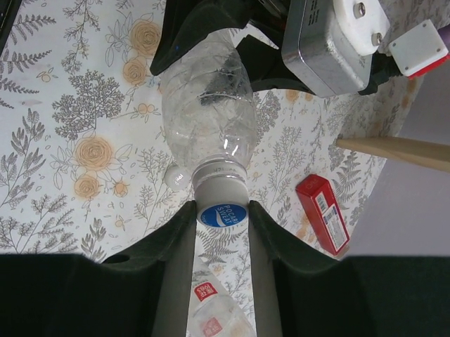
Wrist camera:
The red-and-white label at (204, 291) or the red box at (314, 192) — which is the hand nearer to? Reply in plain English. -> That's the red-and-white label.
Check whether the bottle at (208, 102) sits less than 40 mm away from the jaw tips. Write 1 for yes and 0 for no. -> 0
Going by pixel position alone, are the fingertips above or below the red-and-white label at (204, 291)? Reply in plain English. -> In the picture, the fingertips are above the red-and-white label at (204, 291).
